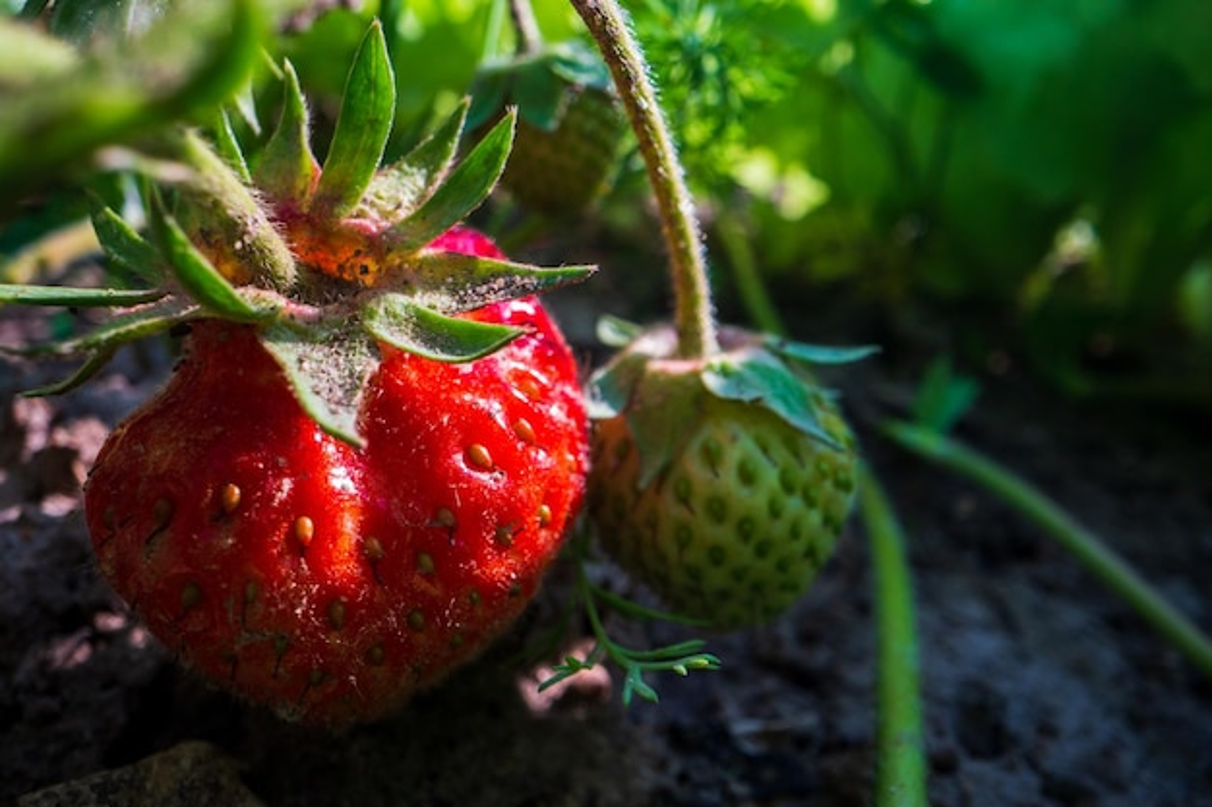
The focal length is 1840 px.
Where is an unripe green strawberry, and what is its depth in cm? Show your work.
Pixel: (721, 475)
Endpoints: (666, 331), (767, 618)
Size in the image = sqrt((767 - 666)**2 + (618 - 331)**2) = 304 px
True size ~ 2.7 cm
Distance from the camera = focal length * true size / size in the image = 1840 * 2.7 / 304 = 16.3 cm
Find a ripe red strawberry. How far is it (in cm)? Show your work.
Pixel: (341, 517)
Endpoints: (105, 575), (581, 451)
Size in the image = sqrt((581 - 105)**2 + (575 - 451)**2) = 492 px
True size ~ 3.7 cm
Distance from the camera = focal length * true size / size in the image = 1840 * 3.7 / 492 = 13.8 cm
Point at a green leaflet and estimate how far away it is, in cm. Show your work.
Pixel: (359, 128)
Endpoints: (335, 215), (382, 28)
Size in the image = sqrt((382 - 335)**2 + (215 - 28)**2) = 193 px
True size ~ 1.5 cm
Distance from the camera = focal length * true size / size in the image = 1840 * 1.5 / 193 = 14.3 cm
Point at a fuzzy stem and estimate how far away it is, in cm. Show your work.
Pixel: (235, 211)
Endpoints: (169, 132), (285, 289)
Size in the image = sqrt((285 - 169)**2 + (289 - 132)**2) = 195 px
True size ~ 1.4 cm
Distance from the camera = focal length * true size / size in the image = 1840 * 1.4 / 195 = 13.2 cm
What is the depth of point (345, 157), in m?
0.14
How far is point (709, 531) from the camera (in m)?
0.16
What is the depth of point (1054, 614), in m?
0.21
